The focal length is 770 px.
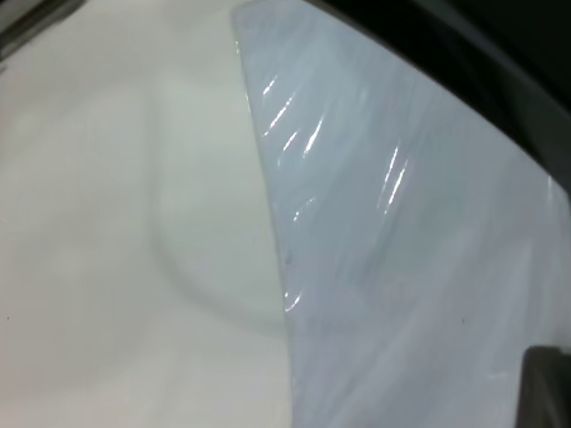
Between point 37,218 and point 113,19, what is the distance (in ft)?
0.38

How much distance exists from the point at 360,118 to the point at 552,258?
106mm

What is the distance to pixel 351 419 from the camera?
326 mm

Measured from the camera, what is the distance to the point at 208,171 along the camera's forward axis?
0.38m

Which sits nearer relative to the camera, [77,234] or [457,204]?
[457,204]

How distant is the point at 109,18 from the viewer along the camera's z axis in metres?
0.42

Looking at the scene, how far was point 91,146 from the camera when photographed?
0.40 m

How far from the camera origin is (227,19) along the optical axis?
0.39 meters

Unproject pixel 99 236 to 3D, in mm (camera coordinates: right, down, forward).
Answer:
(-94, 11, 389)

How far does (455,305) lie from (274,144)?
0.12 meters

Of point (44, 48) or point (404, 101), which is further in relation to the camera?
point (44, 48)

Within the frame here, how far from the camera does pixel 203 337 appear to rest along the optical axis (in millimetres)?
359

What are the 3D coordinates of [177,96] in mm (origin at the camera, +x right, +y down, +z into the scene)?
(-55, -60, 393)

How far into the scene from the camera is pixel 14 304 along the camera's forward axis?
395 millimetres

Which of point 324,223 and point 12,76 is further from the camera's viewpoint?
point 12,76

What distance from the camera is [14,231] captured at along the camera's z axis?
1.329 feet

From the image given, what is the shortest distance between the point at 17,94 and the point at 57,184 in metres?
0.06

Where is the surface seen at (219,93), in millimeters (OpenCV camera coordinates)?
(-33, -61, 386)

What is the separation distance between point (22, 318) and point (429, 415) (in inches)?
8.19

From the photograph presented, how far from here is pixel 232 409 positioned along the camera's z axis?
0.35 meters

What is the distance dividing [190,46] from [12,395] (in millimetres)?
196
